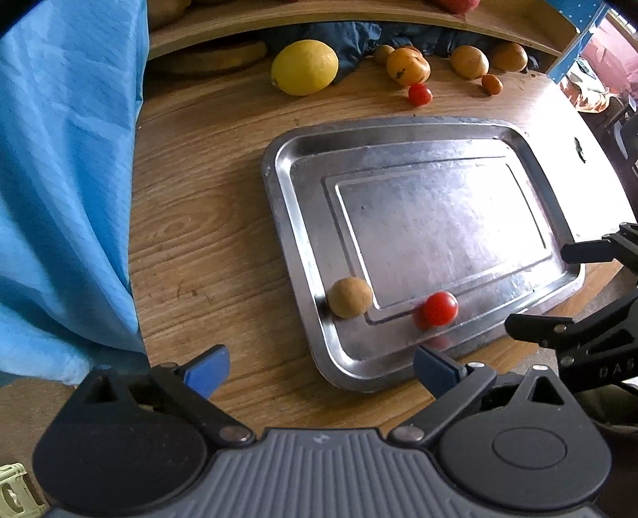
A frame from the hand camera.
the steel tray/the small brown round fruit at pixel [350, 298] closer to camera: small brown round fruit
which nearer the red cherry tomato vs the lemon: red cherry tomato
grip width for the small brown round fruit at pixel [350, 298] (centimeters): 2.8
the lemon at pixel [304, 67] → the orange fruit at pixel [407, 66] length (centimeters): 10.7
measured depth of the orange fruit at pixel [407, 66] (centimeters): 23.1
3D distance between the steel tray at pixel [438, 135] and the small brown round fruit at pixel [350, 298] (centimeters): 18.3
